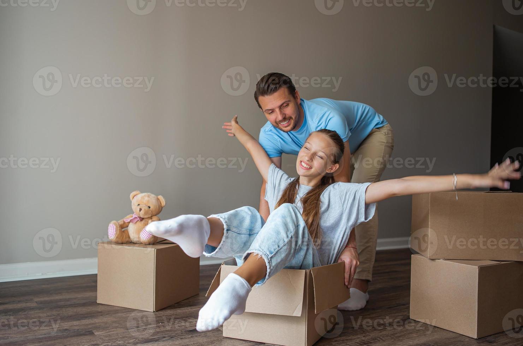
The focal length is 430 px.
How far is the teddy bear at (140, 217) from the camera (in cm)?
183.0
